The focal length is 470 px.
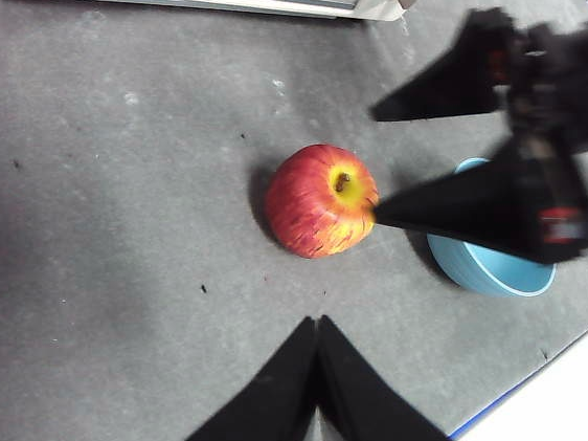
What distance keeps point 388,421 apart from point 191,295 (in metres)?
0.234

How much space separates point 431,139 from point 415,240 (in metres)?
0.126

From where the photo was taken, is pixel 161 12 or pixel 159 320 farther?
pixel 161 12

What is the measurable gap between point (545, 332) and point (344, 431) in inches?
17.40

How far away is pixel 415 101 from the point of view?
0.303m

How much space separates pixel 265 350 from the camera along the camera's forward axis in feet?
0.991

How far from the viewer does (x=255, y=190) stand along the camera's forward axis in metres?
0.347

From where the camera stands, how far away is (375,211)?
271 mm

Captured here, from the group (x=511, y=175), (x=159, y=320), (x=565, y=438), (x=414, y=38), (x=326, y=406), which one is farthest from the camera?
(x=414, y=38)

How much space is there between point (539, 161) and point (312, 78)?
254mm

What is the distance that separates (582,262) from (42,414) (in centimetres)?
52.9

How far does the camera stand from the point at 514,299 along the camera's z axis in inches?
17.29

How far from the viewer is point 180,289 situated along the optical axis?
11.48 inches

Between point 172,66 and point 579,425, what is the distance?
1.491 feet

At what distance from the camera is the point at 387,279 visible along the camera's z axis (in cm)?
37.4

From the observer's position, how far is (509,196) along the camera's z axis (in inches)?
8.61

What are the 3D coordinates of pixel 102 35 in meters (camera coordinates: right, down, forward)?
(-0.132, -0.128, 0.335)

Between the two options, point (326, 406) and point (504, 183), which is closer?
point (326, 406)

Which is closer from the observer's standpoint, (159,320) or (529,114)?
(529,114)

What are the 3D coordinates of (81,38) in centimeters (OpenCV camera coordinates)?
(-14.2, -12.2, 32.6)

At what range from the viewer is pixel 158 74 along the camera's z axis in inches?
13.57

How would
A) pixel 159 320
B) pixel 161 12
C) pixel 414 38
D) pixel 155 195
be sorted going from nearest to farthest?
pixel 159 320 < pixel 155 195 < pixel 161 12 < pixel 414 38

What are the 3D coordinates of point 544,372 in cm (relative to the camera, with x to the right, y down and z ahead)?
(22.4, 13.6, 41.9)
